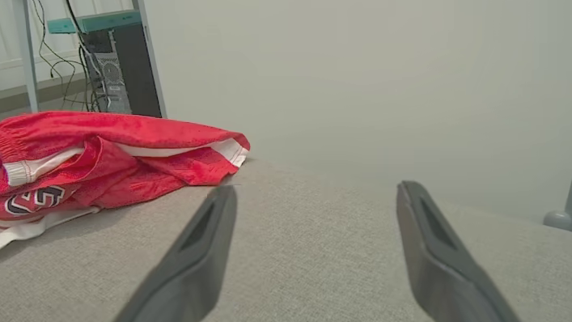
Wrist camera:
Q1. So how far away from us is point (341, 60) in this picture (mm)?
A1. 720 mm

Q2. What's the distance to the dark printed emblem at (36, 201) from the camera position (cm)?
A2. 36.7 cm

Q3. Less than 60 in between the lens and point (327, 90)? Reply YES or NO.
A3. YES

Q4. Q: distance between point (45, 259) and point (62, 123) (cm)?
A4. 12.7 cm

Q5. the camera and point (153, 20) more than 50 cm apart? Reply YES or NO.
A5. YES

